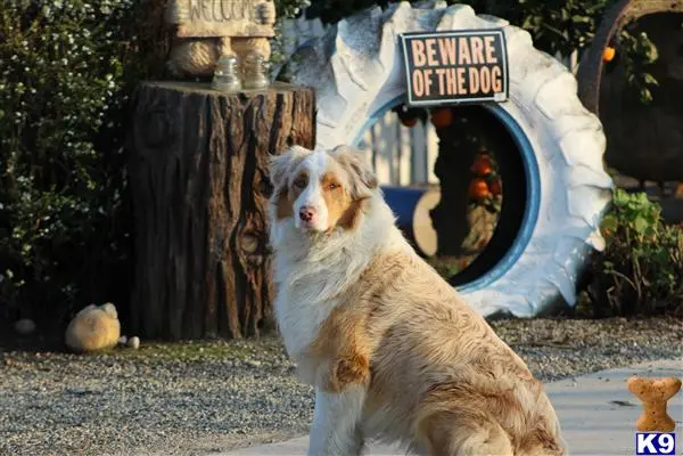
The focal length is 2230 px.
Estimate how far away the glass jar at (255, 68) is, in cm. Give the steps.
Edge pixels: (254, 51), (254, 89)
Actual span ≈ 21.9 cm
Span in pixels = 89 − 51 = 38 px
Distance = focal length × actual span ÷ span in pixels = 2230 × 21.9 ÷ 38 = 1285.2 cm
